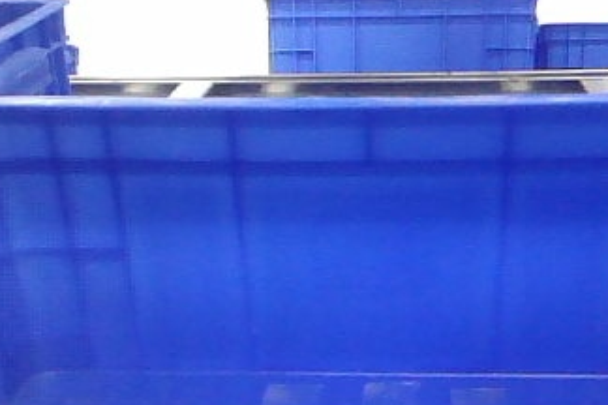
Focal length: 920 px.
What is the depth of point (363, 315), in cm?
50.9
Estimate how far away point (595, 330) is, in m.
0.51
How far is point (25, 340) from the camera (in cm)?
51.9
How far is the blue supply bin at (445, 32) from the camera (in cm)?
142.7
